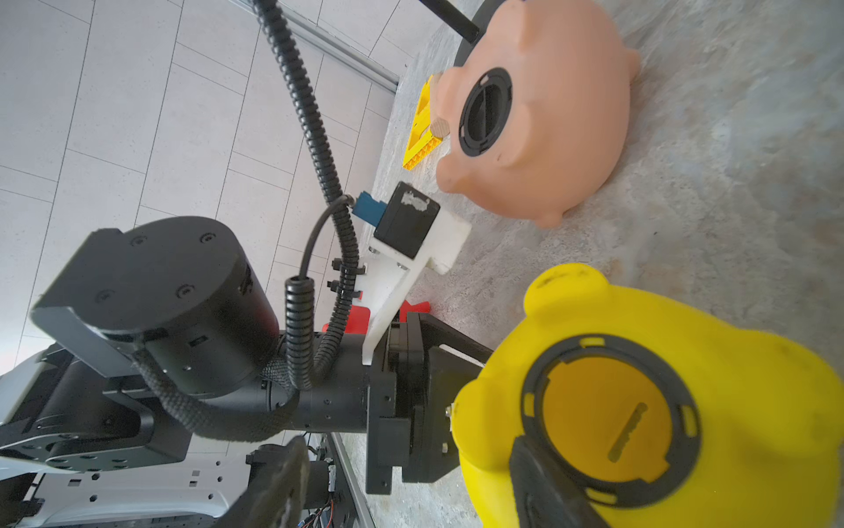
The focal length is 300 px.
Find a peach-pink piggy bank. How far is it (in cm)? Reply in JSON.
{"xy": [534, 103], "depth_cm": 14.7}
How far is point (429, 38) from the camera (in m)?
0.587
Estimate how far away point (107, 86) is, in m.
0.582
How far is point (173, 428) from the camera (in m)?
0.173
